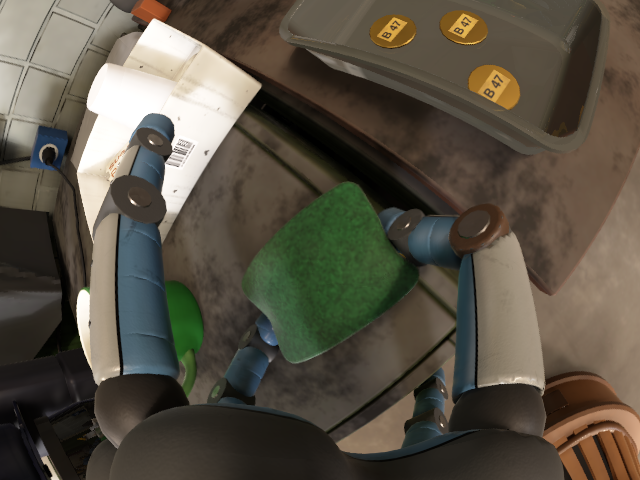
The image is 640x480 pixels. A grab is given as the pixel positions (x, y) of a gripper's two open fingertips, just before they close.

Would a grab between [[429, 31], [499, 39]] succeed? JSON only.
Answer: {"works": true}

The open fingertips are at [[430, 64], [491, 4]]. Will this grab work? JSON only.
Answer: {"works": false, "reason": "blocked"}

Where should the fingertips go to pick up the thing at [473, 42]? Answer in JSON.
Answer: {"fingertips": [[413, 13], [517, 56]]}

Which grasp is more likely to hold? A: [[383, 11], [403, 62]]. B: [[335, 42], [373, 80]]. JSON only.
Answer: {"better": "A", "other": "misses"}

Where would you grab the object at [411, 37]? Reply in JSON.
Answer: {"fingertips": [[374, 18], [416, 53]]}

